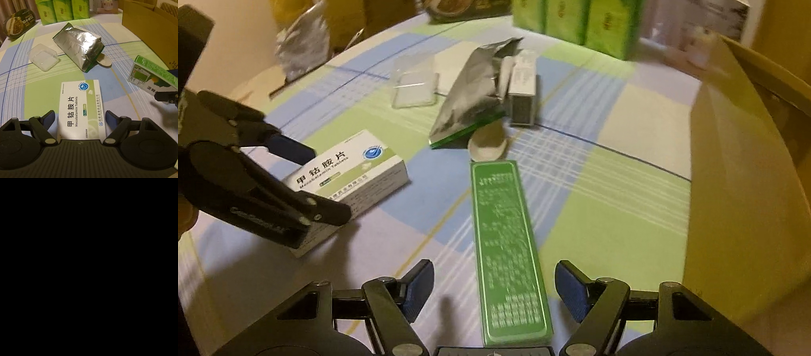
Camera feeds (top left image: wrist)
Operator: I'd like to know which is nearer the camera: the spot at (18,33) or the white tablet box seen at (81,108).
Robot: The white tablet box seen at (81,108).
Operator: I'd like to know which is nearer the camera: the spot at (138,46) or the spot at (40,77).
Robot: The spot at (40,77).
Operator: I'd like to know which is nearer the camera: the spot at (114,7) or the spot at (27,85).
Robot: The spot at (27,85).
Operator: I'd like to know which is nearer the camera: the spot at (146,147) or the spot at (164,45).
Robot: The spot at (146,147).
